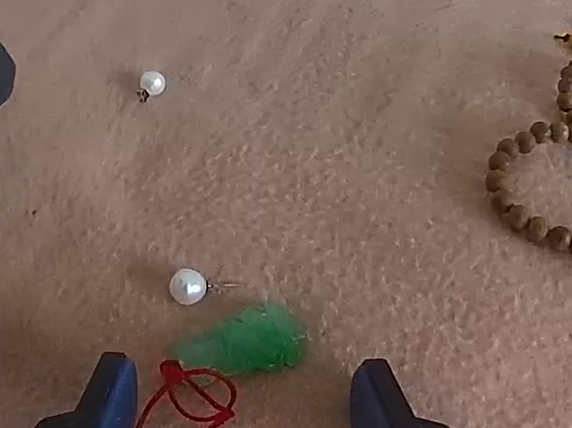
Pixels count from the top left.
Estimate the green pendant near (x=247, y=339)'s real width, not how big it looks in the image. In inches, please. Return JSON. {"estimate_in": 0.6}
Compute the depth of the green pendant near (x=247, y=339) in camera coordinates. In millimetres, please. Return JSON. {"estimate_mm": 134}
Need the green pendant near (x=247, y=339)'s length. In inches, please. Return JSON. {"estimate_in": 1.3}
